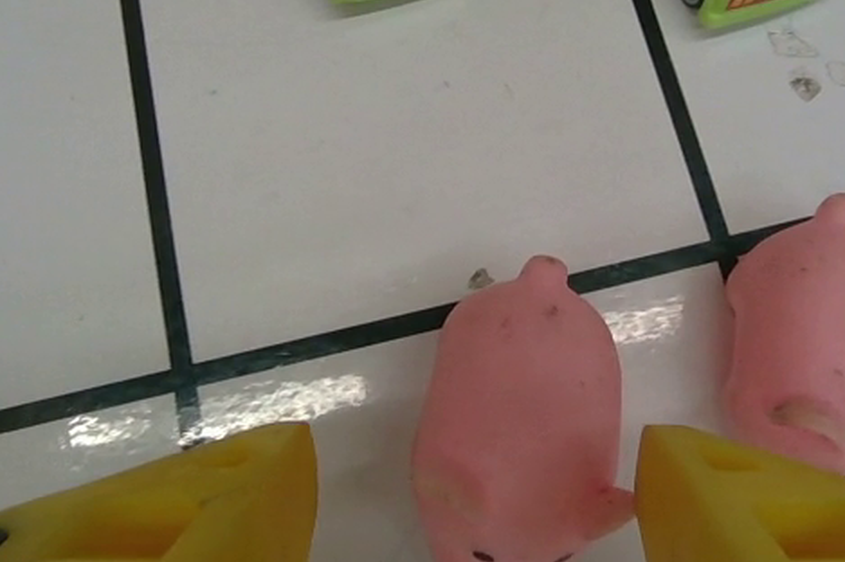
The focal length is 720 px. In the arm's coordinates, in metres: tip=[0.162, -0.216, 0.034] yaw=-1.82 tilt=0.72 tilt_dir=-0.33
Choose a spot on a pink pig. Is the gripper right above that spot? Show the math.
Pink pig: pixel (517, 433)
Spot straight below the gripper: (472, 454)
Gap right in the image ≈ 0.006 m
Gap up in the image ≈ 0.004 m
Image right, in the arm's axes = (cos(yaw), sin(yaw)) = (cos(-1.82), sin(-1.82)) = (-0.247, -0.969)
Image up, in the arm's axes = (-sin(yaw), cos(yaw)) = (0.969, -0.247)
Move = gap right * image right + gap up * image up = 0.006 * (-0.247, -0.969) + 0.004 * (0.969, -0.247) = (0.002, -0.007) m
Goal = tip + move = (0.162, -0.216) + (0.002, -0.007) = (0.164, -0.223) m
Distance to move = sqrt(0.002^2 + (-0.007)^2) = 0.007 m
Lined up (within 0.02 m)? 0.007 < 0.02, so yes
